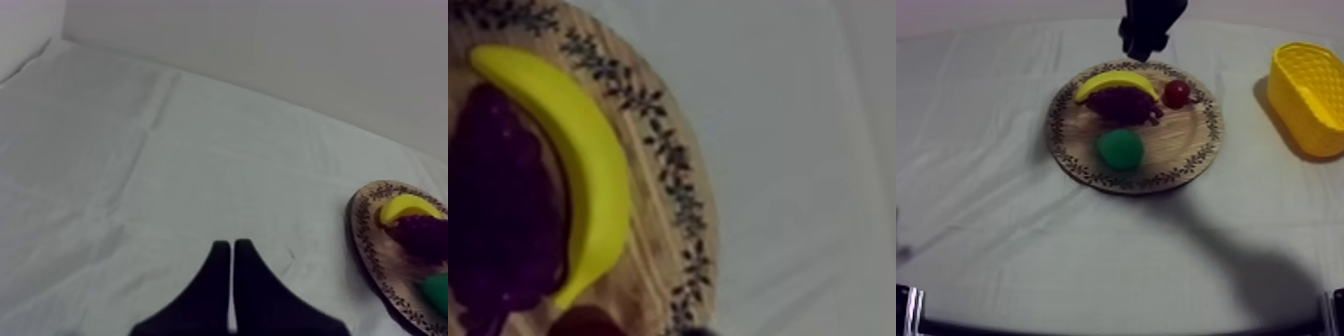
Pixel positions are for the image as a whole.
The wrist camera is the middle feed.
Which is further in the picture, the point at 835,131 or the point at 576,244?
the point at 835,131

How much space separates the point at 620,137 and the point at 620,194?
0.045 meters

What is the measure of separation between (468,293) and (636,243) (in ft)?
0.365

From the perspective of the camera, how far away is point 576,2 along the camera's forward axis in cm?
35.8

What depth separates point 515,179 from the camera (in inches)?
11.36

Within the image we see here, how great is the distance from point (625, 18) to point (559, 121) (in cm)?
9.4

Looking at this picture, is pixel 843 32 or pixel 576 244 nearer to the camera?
pixel 576 244

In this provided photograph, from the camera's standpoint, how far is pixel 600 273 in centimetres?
33.9

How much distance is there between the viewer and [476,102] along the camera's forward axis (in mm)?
306

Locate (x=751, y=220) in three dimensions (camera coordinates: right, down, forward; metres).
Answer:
(0.052, 0.034, 0.414)

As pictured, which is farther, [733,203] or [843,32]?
[843,32]

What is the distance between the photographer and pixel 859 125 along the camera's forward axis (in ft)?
1.550

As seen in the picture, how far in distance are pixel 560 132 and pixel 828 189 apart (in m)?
0.221

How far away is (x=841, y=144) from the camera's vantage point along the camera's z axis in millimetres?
461

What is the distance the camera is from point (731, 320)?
1.327 feet

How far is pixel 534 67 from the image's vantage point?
0.316 m

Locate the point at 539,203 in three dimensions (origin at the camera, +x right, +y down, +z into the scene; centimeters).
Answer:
(-6.3, 1.6, 29.3)
